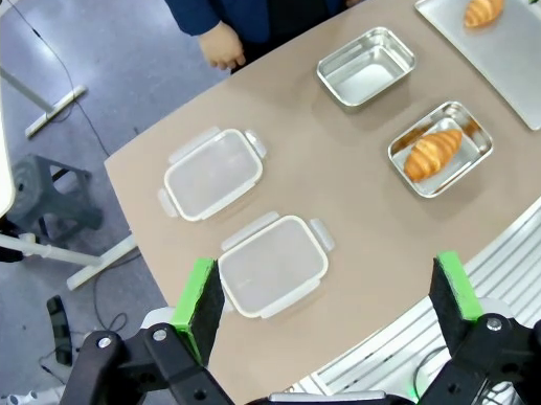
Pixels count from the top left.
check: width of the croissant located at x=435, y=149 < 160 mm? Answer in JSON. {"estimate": true}
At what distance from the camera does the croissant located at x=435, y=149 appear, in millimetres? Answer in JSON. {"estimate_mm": 674}
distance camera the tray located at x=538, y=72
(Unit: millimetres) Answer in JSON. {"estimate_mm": 781}
